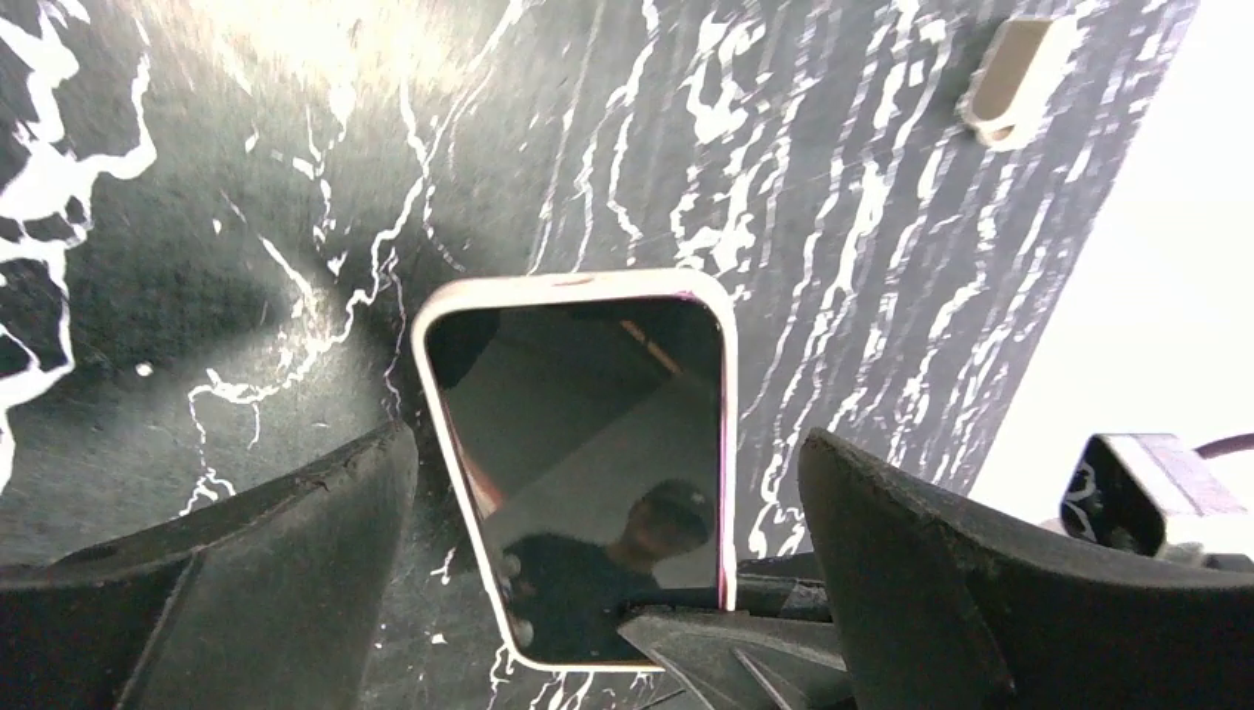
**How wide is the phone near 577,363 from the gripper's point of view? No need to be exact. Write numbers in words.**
Eight centimetres.

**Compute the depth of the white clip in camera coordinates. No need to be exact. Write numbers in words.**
Thirty-four centimetres.

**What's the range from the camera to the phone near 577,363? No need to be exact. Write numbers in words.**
Fifteen centimetres.

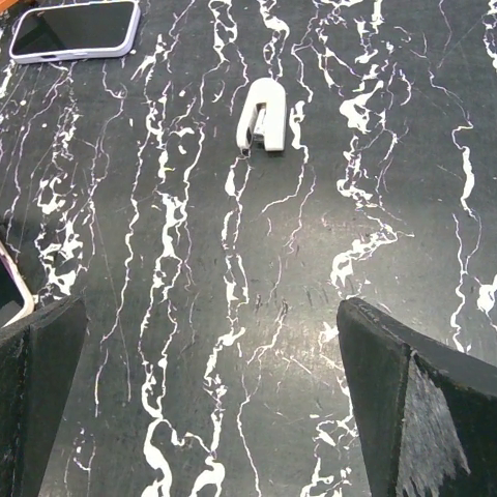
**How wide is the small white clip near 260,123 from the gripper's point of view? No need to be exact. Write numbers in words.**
Four centimetres.

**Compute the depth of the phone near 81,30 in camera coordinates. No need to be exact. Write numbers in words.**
Fifty-one centimetres.

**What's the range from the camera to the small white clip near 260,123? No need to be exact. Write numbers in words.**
Forty centimetres.

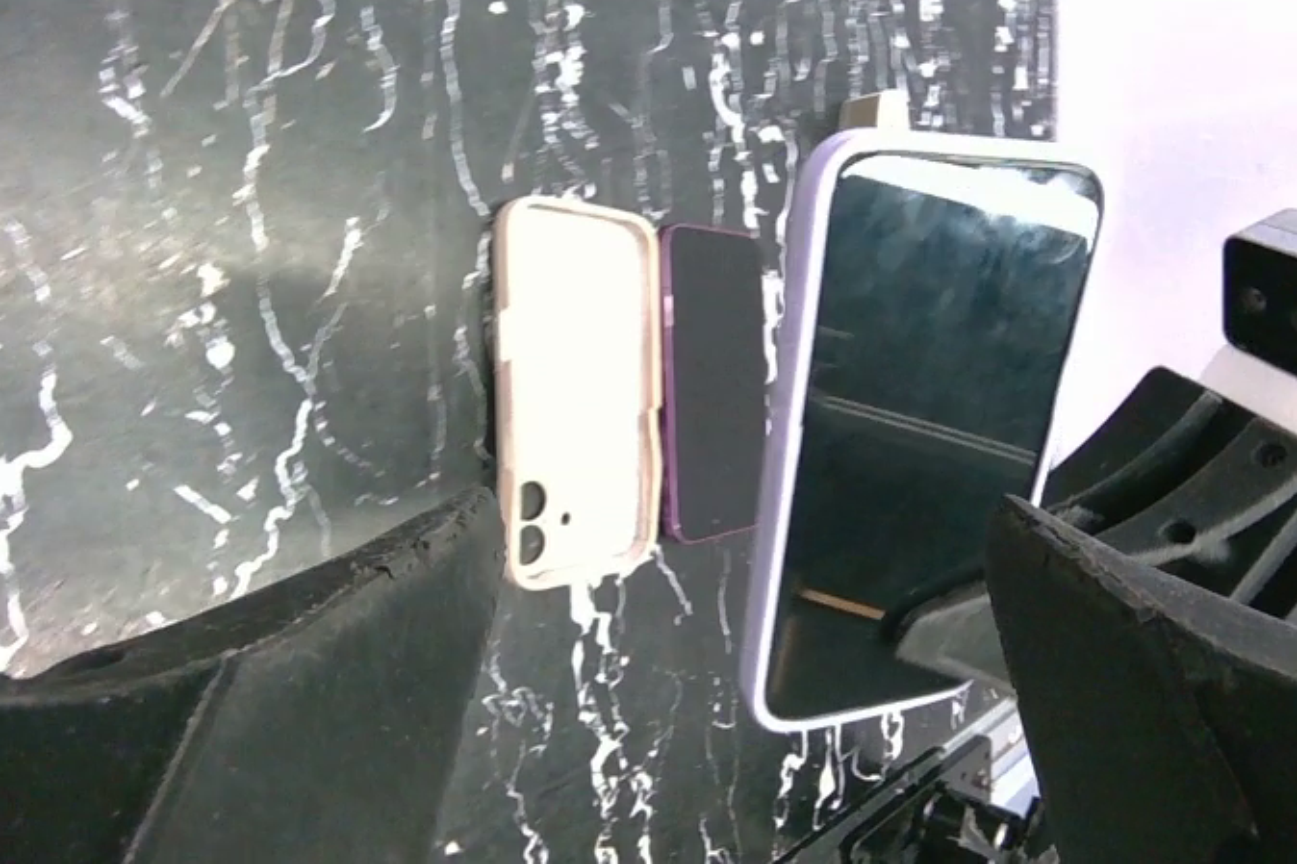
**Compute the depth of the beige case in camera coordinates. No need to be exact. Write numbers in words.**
Thirty-four centimetres.

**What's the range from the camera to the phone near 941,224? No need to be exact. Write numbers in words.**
Seventeen centimetres.

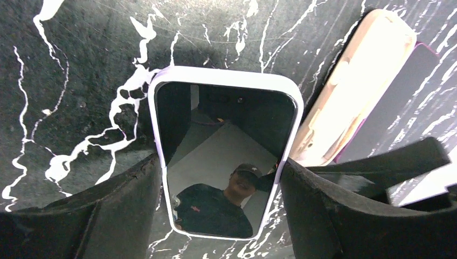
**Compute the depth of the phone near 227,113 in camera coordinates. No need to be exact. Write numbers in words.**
Twelve centimetres.

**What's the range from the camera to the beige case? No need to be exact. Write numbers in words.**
Nineteen centimetres.

